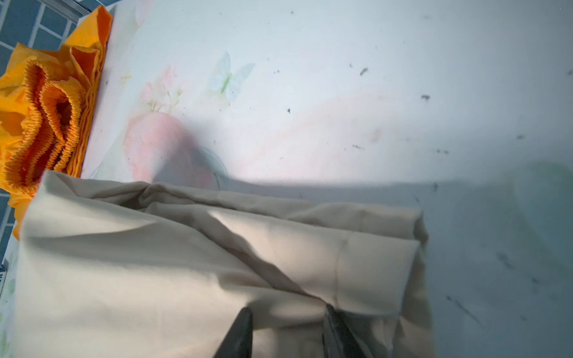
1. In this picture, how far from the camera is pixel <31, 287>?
11.1 centimetres.
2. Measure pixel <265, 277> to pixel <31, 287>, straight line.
12.5 centimetres.
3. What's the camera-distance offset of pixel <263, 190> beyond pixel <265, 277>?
3.2 centimetres.
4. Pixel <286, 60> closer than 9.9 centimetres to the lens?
No.
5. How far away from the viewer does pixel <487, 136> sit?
8.7 centimetres.
